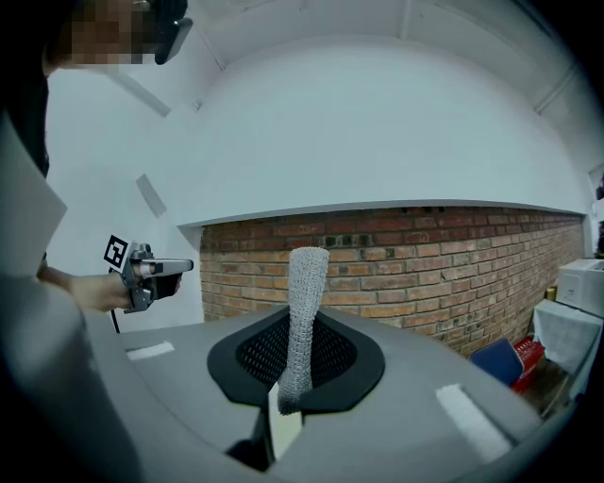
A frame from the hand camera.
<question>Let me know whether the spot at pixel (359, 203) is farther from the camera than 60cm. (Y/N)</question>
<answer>N.</answer>
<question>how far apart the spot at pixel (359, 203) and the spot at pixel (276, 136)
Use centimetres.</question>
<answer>42.8</answer>
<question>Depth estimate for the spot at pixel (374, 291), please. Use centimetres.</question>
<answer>50.4</answer>
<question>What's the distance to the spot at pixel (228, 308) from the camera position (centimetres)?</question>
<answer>64.5</answer>
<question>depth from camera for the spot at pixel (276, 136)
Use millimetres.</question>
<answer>508</answer>
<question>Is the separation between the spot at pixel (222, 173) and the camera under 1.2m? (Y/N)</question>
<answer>Y.</answer>
